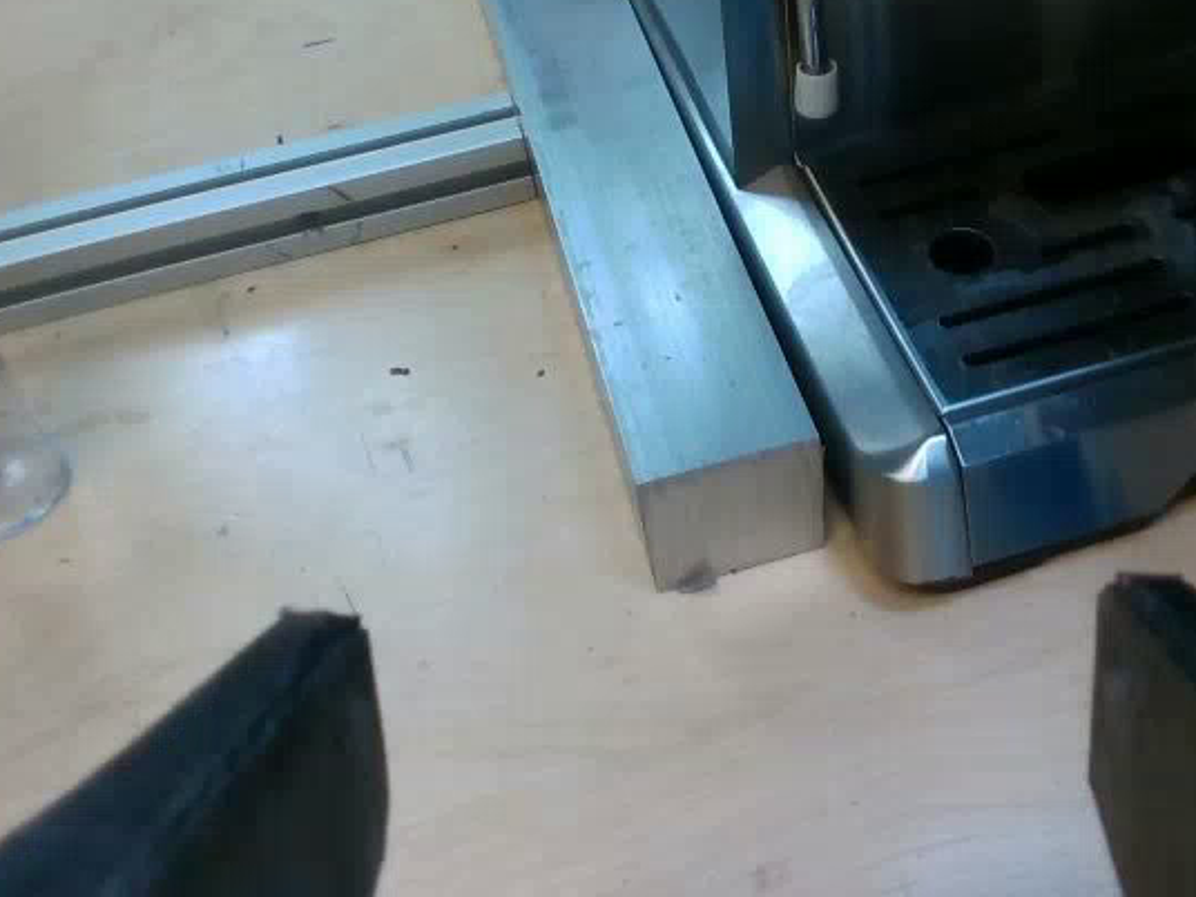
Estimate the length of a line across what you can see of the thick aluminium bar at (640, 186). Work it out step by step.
Physical size ≈ 5.0 cm
Edge pixels: (549, 214), (700, 168)
Size in pixels = √((700 − 549)² + (214 − 168)²) = 158 px
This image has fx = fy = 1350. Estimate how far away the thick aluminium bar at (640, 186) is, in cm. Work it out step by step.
Distance from the camera = focal length × physical size ÷ size in pixels = 1350 × 5.0 ÷ 158 = 42.7 cm
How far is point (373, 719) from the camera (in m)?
0.118
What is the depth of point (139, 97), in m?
0.570
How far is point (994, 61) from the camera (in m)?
0.414
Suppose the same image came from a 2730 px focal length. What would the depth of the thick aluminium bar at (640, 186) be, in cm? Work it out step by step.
Distance from the camera = focal length × physical size ÷ size in pixels = 2730 × 5.0 ÷ 158 = 86.4 cm
